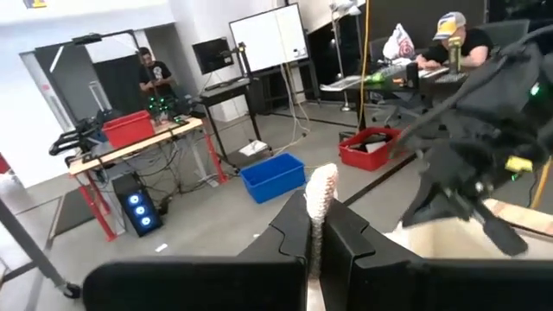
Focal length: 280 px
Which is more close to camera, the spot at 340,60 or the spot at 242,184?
the spot at 242,184

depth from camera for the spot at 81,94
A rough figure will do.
10ft

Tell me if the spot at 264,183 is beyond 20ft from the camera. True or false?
false

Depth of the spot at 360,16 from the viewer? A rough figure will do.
12ft

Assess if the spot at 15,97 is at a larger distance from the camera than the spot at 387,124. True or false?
true

